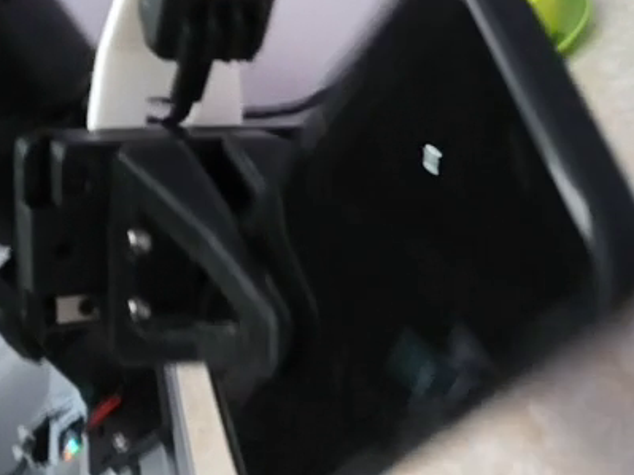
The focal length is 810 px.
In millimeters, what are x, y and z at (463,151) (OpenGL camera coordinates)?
(24, 14, -130)

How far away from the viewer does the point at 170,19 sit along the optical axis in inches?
8.50

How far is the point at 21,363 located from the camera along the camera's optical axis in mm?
774

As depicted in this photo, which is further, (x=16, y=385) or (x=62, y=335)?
(x=16, y=385)

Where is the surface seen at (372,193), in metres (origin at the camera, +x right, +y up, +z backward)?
(0.011, 0.008, -0.153)

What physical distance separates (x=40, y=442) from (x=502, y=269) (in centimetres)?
59.6

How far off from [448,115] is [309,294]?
6.0 centimetres

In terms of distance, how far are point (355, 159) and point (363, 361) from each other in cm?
4.0

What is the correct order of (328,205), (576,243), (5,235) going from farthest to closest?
1. (5,235)
2. (328,205)
3. (576,243)

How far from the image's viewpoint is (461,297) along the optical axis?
0.437ft

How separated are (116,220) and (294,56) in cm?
57.0

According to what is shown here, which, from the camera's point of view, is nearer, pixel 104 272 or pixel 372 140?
pixel 372 140

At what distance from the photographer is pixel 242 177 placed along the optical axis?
0.738ft

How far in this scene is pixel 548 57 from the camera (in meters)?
0.122

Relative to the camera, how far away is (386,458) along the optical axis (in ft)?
0.513

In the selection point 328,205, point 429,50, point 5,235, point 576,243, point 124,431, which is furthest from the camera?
point 124,431

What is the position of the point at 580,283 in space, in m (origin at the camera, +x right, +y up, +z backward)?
(0.037, -0.006, -0.110)

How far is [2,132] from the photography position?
290 mm

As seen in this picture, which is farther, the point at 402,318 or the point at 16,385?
the point at 16,385

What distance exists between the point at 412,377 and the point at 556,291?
4.1 centimetres

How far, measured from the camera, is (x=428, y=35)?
134 mm

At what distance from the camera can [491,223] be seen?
0.125 meters

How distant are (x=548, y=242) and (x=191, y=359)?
13.1 centimetres
